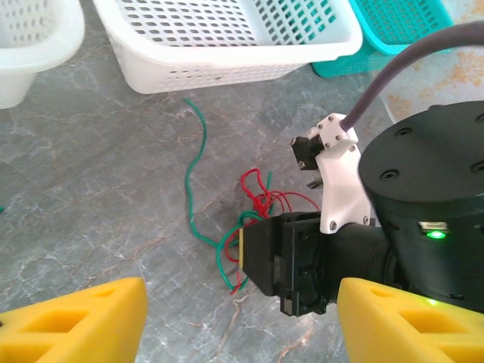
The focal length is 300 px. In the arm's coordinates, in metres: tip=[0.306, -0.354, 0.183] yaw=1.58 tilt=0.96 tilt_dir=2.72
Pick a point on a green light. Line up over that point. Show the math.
Green light: at (436, 234)
Going straight down, the gripper lands at: (134, 298)
Gap right in the picture ≈ 0.053 m
Gap up in the picture ≈ 0.018 m
Picture right, in the arm's axes = (cos(yaw), sin(yaw)) = (cos(1.58), sin(1.58)) = (-0.009, 1.000)
Picture up, in the arm's axes = (-sin(yaw), cos(yaw)) = (-1.000, -0.009)
Move = gap right · picture right + gap up · picture up = 0.053 · (-0.009, 1.000) + 0.018 · (-1.000, -0.009) = (-0.018, 0.053) m
Target = tip + move = (0.306, -0.354) + (-0.018, 0.053) = (0.288, -0.301) m
Length of the move = √((-0.018)² + 0.053²) = 0.056 m
Lined up before the move (within 0.02 m)? 0.056 ≥ 0.02, so no
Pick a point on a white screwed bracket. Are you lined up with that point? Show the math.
White screwed bracket: at (340, 178)
Going straight down, the gripper lands at: (134, 298)
Gap right in the picture ≈ 0.099 m
Gap up in the picture ≈ 0.073 m
Picture right, in the arm's axes = (cos(yaw), sin(yaw)) = (cos(1.58), sin(1.58)) = (-0.009, 1.000)
Picture up, in the arm's axes = (-sin(yaw), cos(yaw)) = (-1.000, -0.009)
Move = gap right · picture right + gap up · picture up = 0.099 · (-0.009, 1.000) + 0.073 · (-1.000, -0.009) = (-0.074, 0.098) m
Target = tip + move = (0.306, -0.354) + (-0.074, 0.098) = (0.232, -0.256) m
Length of the move = √((-0.074)² + 0.098²) = 0.123 m
Lined up (within 0.02 m)? 0.123 ≥ 0.02, so no
